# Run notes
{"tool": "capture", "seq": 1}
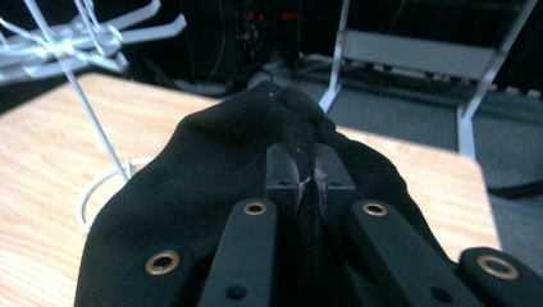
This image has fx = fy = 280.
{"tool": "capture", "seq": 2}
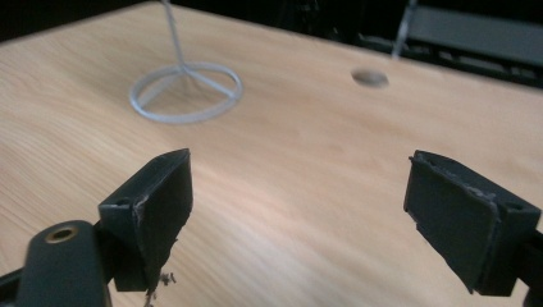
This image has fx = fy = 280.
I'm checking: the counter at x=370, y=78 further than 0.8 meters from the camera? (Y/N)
N
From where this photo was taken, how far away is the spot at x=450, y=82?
That's 0.39 meters.
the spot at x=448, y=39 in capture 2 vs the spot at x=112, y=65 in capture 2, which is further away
The spot at x=448, y=39 in capture 2 is the more distant one.
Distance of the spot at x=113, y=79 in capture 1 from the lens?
About 0.62 meters from the camera.
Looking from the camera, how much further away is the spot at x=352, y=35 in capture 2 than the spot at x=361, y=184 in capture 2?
Estimated 1.54 meters.
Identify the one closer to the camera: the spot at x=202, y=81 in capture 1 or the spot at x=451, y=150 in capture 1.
The spot at x=451, y=150 in capture 1 is nearer.
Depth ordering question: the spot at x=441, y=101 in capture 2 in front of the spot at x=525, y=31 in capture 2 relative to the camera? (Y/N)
Y
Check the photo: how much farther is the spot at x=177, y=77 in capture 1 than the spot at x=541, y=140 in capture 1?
The spot at x=177, y=77 in capture 1 is farther by 0.41 meters.
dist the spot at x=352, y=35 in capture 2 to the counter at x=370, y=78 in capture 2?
Somewhere around 1.59 meters.
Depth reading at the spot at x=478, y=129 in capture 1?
Close to 1.47 meters.
